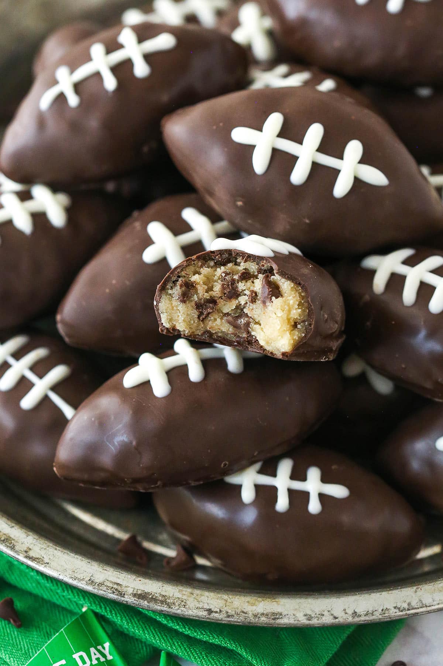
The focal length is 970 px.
The white frosting stripe near (306, 155) lies at roughly 20.4 centimeters from the camera.
Relative to the camera, the football shaped chocolate truffle near (194, 417) sits at a depth of 20.0 centimeters.
The camera is separated from the exposed cookie dough interior near (236, 304) by 19.3 centimeters.
By my estimate, the surface at (356, 142) is 20.7 centimeters from the camera.
From the surface at (356, 142) to the white frosting stripe near (306, 155) it is 1.2 centimeters.
As the crow flies, the exposed cookie dough interior near (236, 304) to the surface at (43, 379) is 5.6 centimeters.
